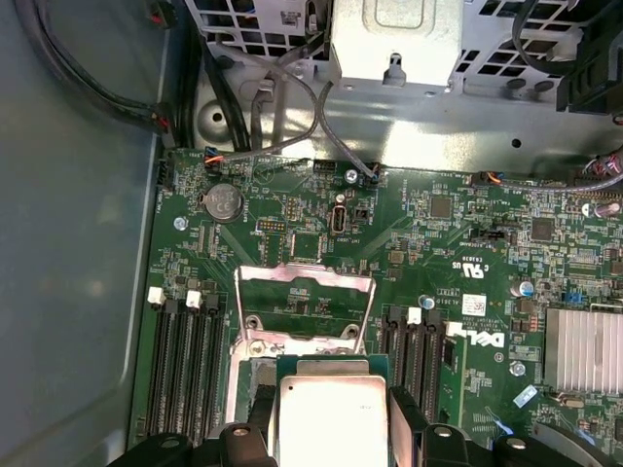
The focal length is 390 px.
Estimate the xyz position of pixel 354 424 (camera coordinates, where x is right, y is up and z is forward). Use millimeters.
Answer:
(16, -68, 138)

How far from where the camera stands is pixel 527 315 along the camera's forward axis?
0.214m

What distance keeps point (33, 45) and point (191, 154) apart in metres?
0.104

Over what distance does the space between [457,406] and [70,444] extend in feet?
0.621

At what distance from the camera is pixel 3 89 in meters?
0.113

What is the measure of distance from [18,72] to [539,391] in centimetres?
27.2

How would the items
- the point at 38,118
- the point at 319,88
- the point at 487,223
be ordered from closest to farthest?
the point at 38,118 < the point at 487,223 < the point at 319,88

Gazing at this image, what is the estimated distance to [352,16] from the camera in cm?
14.2

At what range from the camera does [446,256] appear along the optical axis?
21.7cm

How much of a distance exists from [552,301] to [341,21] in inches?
7.26

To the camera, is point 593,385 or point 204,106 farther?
point 204,106

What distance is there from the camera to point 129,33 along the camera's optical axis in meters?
0.180

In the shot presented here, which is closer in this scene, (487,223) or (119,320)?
(119,320)

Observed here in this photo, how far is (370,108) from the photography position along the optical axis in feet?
0.780

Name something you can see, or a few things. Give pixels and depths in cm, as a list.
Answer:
- finned heat sink (584, 351): 20.2 cm
- cpu cover (304, 275): 21.5 cm

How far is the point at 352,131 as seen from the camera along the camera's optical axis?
0.236 metres

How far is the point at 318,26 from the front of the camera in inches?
6.66

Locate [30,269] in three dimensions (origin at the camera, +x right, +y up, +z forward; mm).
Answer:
(-98, -11, 132)
